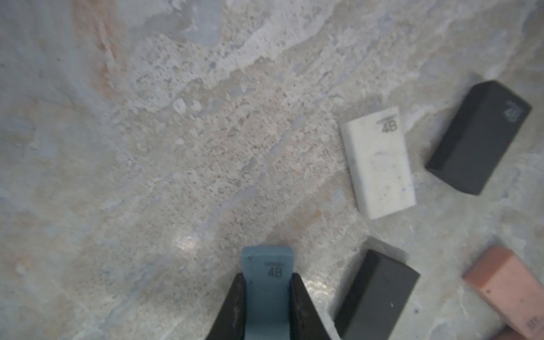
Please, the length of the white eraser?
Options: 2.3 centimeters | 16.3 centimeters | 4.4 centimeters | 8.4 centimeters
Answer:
4.4 centimeters
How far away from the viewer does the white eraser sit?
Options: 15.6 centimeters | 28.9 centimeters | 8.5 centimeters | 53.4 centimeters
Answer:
8.5 centimeters
